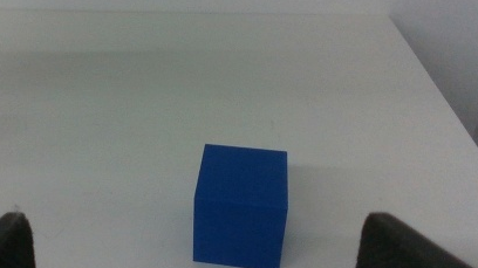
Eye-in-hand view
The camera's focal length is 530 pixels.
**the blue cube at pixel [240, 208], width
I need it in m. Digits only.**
0.049

